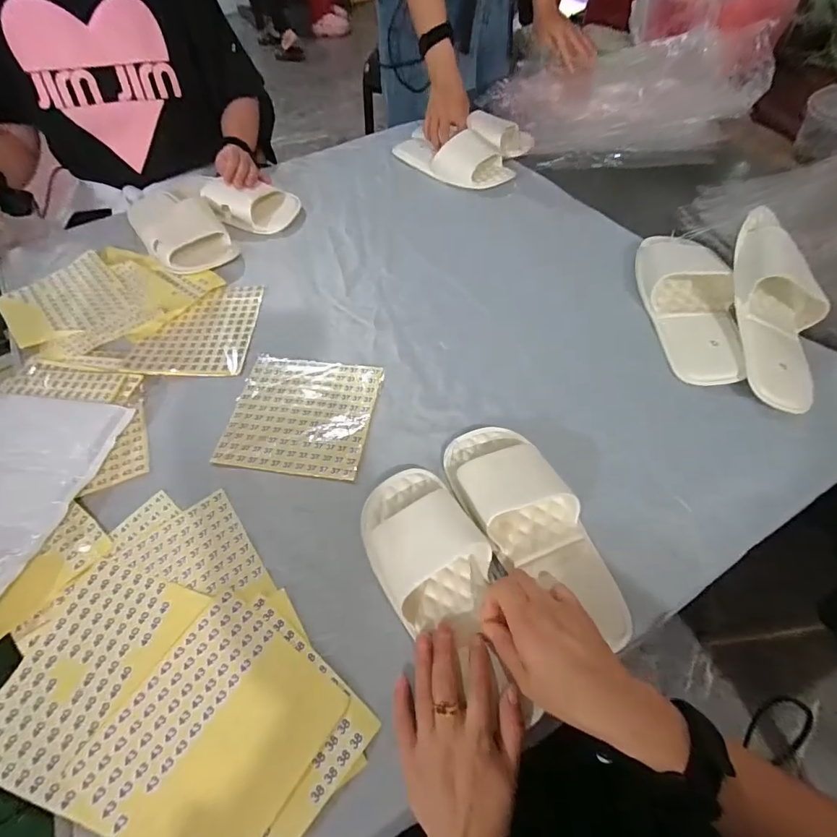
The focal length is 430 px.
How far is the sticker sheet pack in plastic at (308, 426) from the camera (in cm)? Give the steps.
Edges: (210, 462), (382, 370)
Physical span parallel to the image plane ≈ 23.3 cm
Apparent span = sqrt((382 - 210)^2 + (462 - 370)^2) = 195 px
Depth = focal length * physical span / apparent span = 430 * 23.3 / 195 = 51.4 cm
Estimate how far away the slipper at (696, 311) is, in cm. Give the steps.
Edges: (678, 238), (698, 386)
Physical span parallel to the image plane ≈ 19.6 cm
Apparent span = sqrt((698 - 678)^2 + (386 - 238)^2) = 149 px
Depth = focal length * physical span / apparent span = 430 * 19.6 / 149 = 56.6 cm
